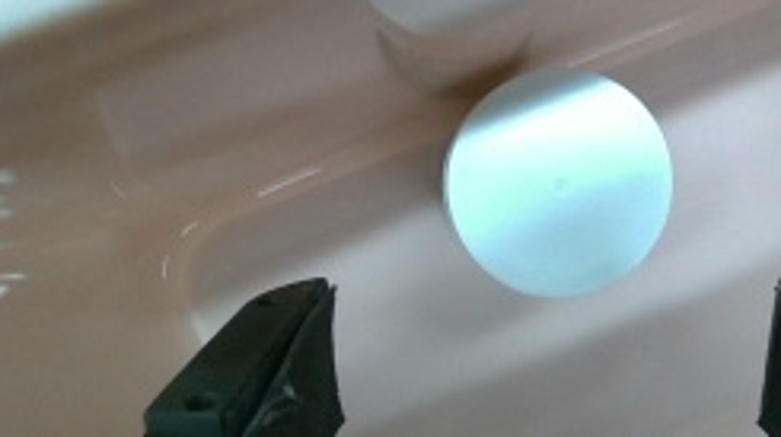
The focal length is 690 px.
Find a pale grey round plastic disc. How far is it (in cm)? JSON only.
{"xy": [556, 177], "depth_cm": 11.9}
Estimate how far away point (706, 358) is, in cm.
18.4
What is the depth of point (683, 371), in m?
0.184
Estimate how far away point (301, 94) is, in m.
0.160
